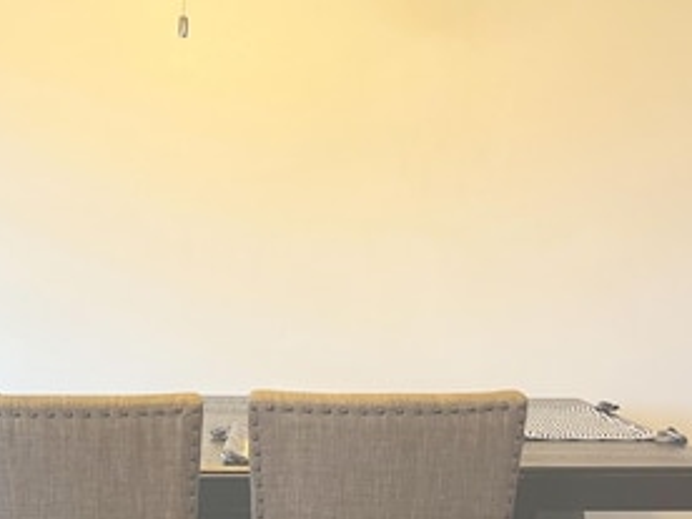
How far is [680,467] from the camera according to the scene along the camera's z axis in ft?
7.38

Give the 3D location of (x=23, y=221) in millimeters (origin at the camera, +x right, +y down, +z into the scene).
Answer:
(-901, -106, 3052)

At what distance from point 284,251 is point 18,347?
796mm

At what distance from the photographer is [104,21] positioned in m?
3.07

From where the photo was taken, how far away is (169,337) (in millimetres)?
3100

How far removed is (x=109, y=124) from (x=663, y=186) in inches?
61.4

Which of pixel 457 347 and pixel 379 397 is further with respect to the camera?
pixel 457 347

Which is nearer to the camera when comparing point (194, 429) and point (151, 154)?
point (194, 429)

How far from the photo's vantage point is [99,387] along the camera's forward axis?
3076mm

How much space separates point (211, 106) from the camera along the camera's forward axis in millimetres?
3108

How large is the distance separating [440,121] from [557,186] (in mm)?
378

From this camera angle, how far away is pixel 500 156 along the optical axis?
3196 millimetres

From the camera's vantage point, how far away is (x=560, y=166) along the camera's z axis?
3.21 metres

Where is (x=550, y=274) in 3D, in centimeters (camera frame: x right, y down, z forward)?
(57, 5, 322)

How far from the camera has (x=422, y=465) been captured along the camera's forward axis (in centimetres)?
193

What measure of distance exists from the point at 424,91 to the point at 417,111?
0.06 metres

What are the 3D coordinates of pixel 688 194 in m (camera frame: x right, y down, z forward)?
(0.95, -0.18, 3.25)

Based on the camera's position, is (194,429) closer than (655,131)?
Yes

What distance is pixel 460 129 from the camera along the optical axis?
125 inches

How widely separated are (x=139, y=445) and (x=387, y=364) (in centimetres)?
138

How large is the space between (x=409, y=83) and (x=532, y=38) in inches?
14.3
